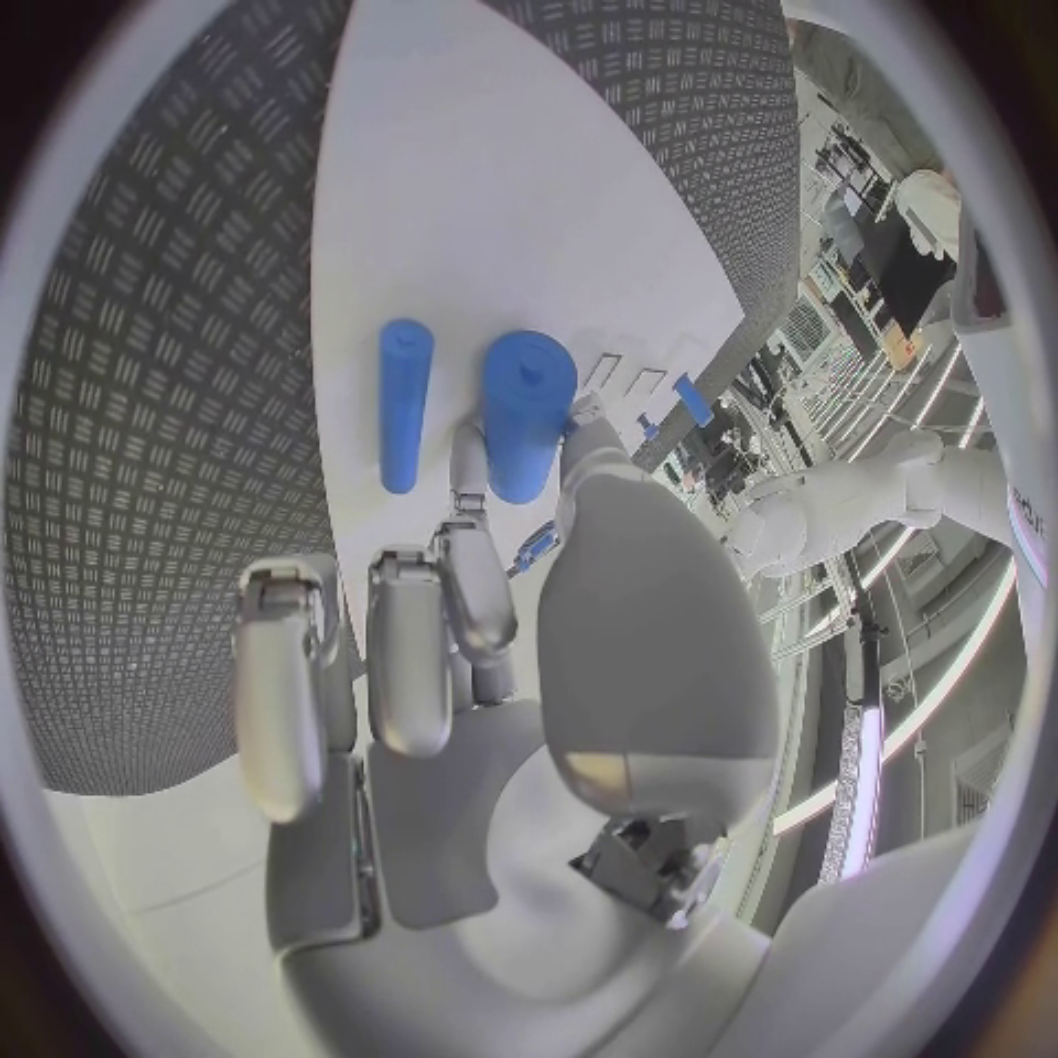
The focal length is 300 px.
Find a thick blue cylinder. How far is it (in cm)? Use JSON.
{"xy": [406, 347], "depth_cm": 6.6}
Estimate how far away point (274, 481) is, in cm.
8.3
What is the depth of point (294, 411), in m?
0.072
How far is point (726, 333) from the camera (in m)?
0.251
